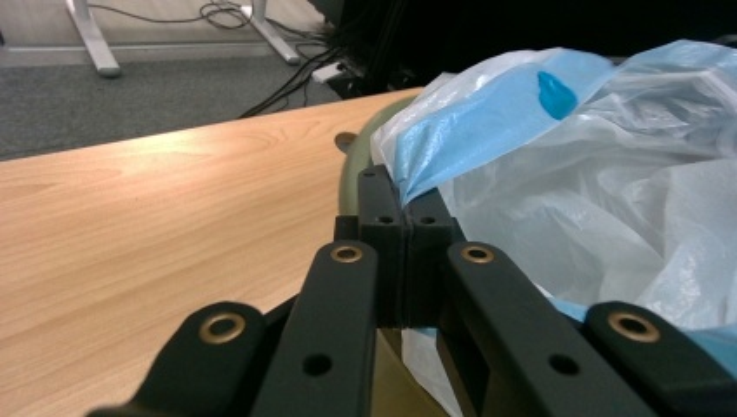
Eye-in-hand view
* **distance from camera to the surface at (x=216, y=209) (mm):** 359
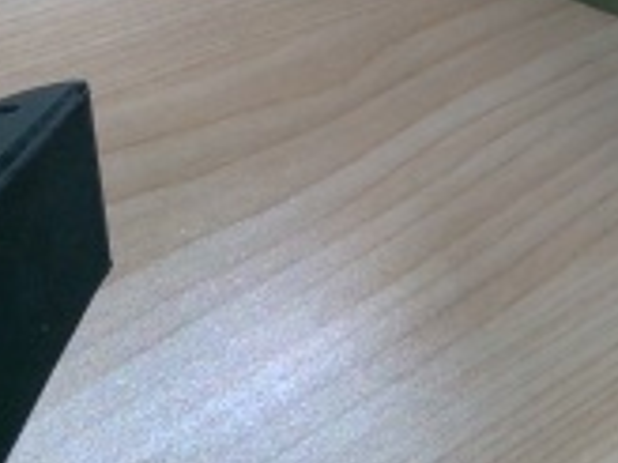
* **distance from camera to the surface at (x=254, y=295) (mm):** 163
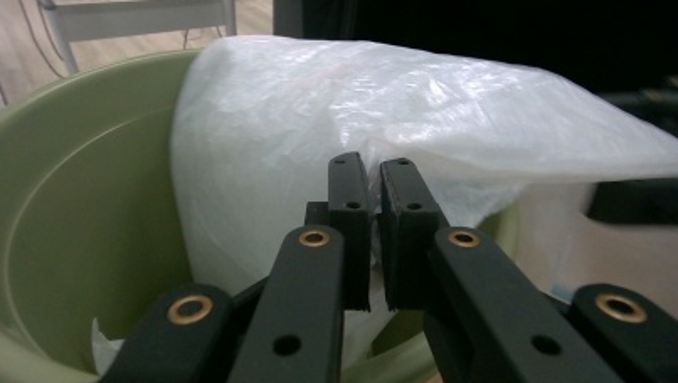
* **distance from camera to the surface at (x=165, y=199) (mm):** 238
